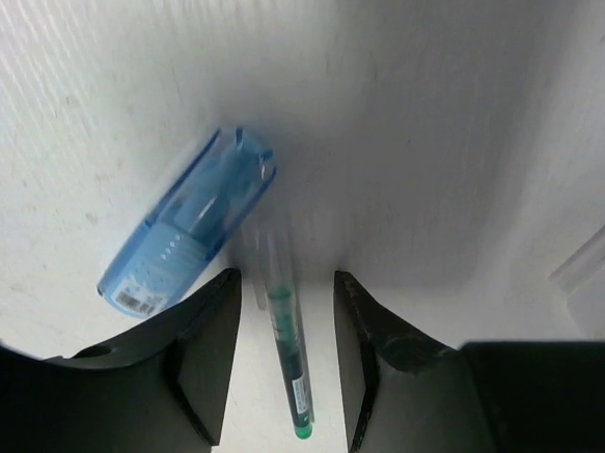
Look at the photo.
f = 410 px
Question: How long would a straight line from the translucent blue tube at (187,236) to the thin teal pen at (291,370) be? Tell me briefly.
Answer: Close to 0.083 metres.

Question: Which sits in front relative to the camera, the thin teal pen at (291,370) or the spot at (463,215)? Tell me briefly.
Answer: Going with the spot at (463,215).

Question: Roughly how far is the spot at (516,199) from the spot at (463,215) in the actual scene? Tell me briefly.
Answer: Just about 0.016 metres.

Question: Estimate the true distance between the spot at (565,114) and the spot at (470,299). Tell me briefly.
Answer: My estimate is 0.073 metres.

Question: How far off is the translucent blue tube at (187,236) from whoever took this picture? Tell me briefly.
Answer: 0.125 metres or so.

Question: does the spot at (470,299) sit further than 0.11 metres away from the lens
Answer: Yes.

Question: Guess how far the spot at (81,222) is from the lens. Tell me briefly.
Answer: Roughly 0.138 metres.

